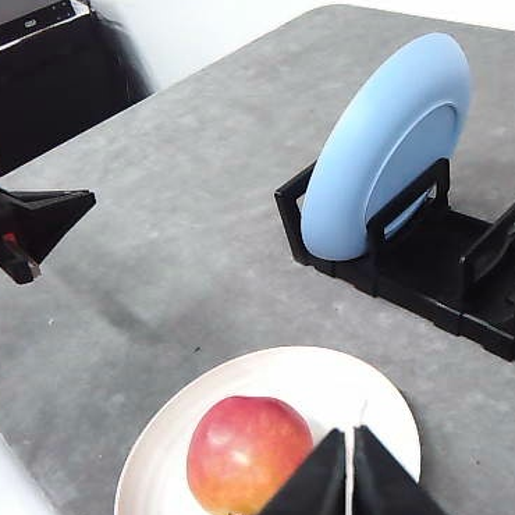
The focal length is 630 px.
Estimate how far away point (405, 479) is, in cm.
10.0
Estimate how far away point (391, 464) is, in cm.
10.6
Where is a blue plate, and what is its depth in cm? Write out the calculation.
Location: (401, 124)
Edge pixels: (302, 237), (464, 55)
Size in pixels = sqrt((464 - 302)**2 + (237 - 55)**2) = 244 px
Physical size ~ 18.3 cm
Distance = focal length * physical size / size in pixels = 630 * 18.3 / 244 = 47.2 cm
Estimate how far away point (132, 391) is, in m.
0.51
